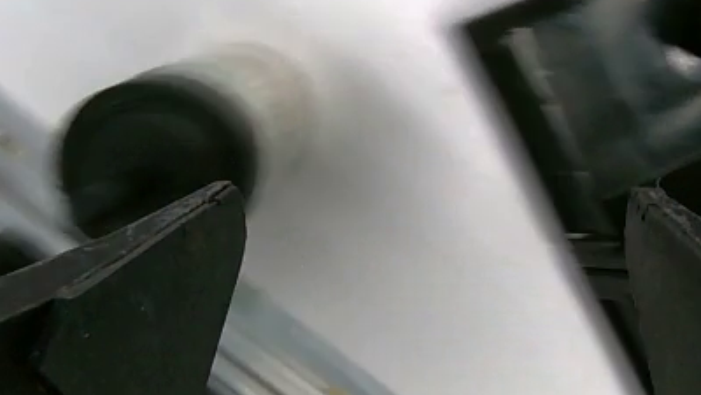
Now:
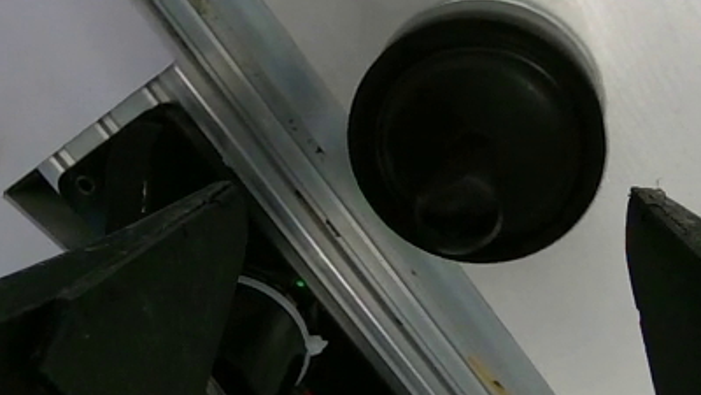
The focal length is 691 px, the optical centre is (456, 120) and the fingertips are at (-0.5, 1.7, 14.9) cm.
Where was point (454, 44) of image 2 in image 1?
[123, 111]
